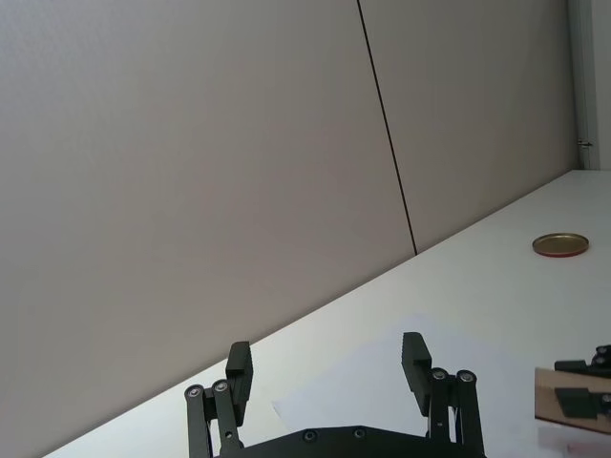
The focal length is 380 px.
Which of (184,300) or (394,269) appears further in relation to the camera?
(394,269)

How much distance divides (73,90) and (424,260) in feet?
1.64

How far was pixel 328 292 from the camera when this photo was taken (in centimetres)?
53.9

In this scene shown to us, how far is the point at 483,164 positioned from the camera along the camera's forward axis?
66.0 centimetres

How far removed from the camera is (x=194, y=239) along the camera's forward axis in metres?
0.44

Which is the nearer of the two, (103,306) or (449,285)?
(103,306)

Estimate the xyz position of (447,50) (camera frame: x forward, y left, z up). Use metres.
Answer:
(0.589, -0.221, 0.273)

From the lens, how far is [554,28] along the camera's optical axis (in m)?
0.70

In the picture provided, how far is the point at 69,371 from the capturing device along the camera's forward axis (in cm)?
39.0

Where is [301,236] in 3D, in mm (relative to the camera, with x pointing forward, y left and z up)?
(507, 8, -17)

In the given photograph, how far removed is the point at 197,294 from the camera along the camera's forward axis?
0.45m

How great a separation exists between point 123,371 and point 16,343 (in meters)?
0.11

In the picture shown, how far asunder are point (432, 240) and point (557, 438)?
1.248ft

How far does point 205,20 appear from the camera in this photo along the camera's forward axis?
0.42 metres

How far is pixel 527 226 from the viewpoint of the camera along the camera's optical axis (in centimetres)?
59.6

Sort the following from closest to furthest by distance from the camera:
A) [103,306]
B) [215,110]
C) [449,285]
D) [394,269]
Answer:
[103,306]
[215,110]
[449,285]
[394,269]

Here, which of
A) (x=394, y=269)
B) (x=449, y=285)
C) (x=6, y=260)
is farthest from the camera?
(x=394, y=269)

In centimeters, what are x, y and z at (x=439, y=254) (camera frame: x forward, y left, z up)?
(58.6, -20.7, -4.8)

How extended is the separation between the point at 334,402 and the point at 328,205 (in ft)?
0.84

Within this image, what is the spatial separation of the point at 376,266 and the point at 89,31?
0.46 metres

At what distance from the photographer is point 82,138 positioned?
1.232ft

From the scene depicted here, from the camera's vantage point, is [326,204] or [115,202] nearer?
[115,202]

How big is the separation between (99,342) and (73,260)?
9.4 cm
